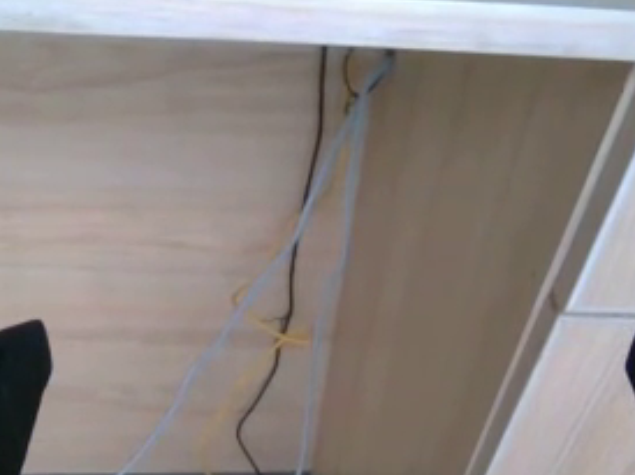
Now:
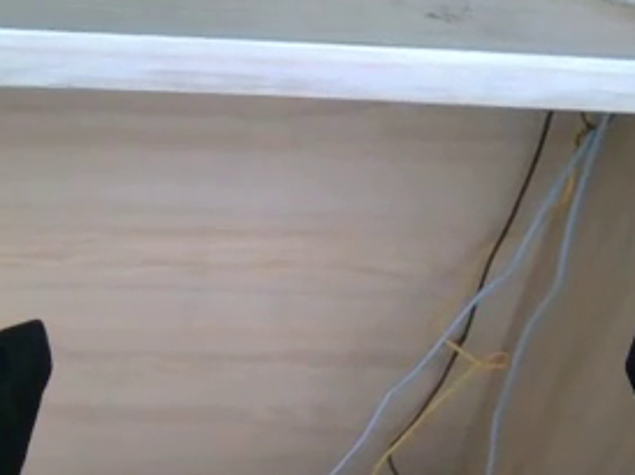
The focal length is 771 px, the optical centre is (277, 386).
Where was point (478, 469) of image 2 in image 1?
[319, 448]
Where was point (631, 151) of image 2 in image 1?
[381, 119]
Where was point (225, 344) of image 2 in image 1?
[50, 320]
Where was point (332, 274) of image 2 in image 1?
[140, 249]
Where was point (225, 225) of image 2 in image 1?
[22, 199]
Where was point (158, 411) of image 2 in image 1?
out of view
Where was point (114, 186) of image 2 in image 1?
out of view
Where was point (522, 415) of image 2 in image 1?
[337, 392]
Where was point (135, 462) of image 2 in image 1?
out of view
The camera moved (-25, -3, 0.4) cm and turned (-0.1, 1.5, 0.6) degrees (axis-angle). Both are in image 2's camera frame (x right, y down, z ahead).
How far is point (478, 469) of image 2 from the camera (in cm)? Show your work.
In image 1: (319, 448)
Lens distortion: small
Without the rotation = (319, 448) rotated by (0.1, -1.5, -0.6) degrees = (299, 446)
Shift in x = 299 - 478 = -179 px
Pixels from centre = 299 - 277 = 22 px
Depth = (focal length · move right - pixels from centre · move ahead) / shift = (771 · (-25) - 22 · 0.4) / (-179) = (-19275 - 8.8) / (-179) = -19283.8 / (-179) = 107.7 cm
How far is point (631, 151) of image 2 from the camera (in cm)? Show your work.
In image 1: (381, 119)
Lens distortion: small
Without the rotation = (381, 119) rotated by (0.1, -1.5, -0.6) degrees = (358, 117)
Shift in x = 358 - 631 = -273 px
Pixels from centre = 358 - 277 = 81 px
Depth = (focal length · move right - pixels from centre · move ahead) / shift = (771 · (-25) - 81 · 0.4) / (-273) = (-19275 - 32.4) / (-273) = -19307.4 / (-273) = 70.7 cm
